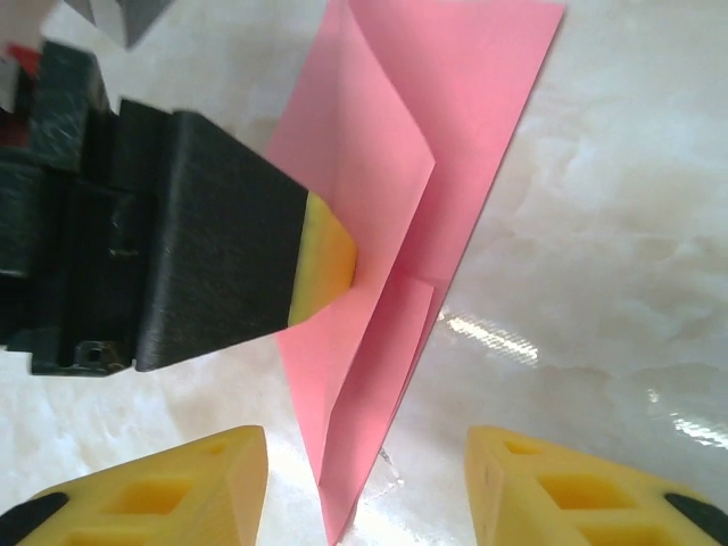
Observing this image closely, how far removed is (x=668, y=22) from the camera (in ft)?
0.430

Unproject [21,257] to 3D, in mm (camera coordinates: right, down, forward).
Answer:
(-57, -3, 74)

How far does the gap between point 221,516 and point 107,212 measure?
61 mm

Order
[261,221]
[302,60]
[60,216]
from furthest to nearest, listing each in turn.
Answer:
[302,60] → [261,221] → [60,216]

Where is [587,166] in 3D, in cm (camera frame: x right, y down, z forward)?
(6.7, -3.3, 13.4)

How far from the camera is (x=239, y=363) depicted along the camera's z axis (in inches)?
6.88

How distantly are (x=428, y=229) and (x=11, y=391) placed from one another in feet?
0.769

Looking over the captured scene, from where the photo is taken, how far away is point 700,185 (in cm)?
12.1

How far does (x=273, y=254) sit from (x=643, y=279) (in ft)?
0.329

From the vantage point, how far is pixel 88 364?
0.093m

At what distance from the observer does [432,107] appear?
15.8cm

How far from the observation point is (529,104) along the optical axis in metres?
0.144

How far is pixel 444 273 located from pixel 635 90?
3.09 inches

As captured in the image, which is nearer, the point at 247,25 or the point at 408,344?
the point at 408,344

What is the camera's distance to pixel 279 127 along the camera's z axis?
18.6 centimetres

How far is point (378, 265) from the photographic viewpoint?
0.155 metres

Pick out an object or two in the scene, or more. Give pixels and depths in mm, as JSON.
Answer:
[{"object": "plane", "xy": [433, 147], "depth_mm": 156}]

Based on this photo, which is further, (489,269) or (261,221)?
(489,269)
